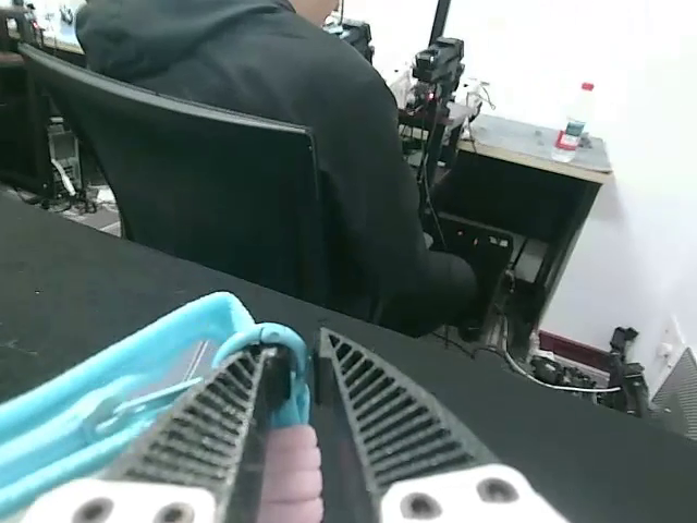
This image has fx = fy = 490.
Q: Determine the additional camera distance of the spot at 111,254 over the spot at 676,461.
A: 13.3 cm
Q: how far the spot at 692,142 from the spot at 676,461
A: 134.0 cm
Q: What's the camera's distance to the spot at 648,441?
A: 37.5 cm
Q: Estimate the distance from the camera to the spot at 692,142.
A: 138.1 cm
